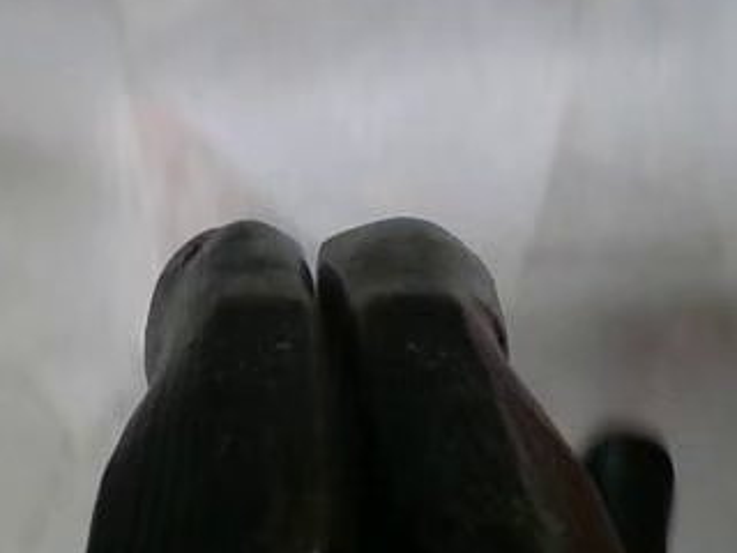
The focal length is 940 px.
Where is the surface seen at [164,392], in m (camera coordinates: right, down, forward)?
(-0.015, 0.008, 0.065)

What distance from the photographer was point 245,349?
0.067 m

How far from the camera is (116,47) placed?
0.638m

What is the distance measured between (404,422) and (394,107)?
62.1 cm

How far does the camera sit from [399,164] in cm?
66.5

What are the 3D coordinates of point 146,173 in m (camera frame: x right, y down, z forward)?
(-0.156, -0.072, 0.632)

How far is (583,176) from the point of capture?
0.692 meters

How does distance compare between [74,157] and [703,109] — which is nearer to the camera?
[74,157]

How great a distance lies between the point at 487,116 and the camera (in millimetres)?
682

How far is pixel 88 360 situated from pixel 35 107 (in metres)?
0.182

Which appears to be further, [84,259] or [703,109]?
[703,109]

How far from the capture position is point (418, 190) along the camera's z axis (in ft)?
2.186

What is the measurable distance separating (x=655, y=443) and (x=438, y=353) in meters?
0.655

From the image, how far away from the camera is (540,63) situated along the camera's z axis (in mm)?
695

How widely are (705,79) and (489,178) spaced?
0.187 m

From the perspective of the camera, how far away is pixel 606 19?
2.329ft

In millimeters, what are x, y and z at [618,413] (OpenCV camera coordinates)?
(170, 93, 678)

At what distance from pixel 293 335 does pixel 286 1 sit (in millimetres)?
633

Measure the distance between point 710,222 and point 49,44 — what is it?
0.495 m

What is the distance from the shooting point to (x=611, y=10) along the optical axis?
71.2 cm
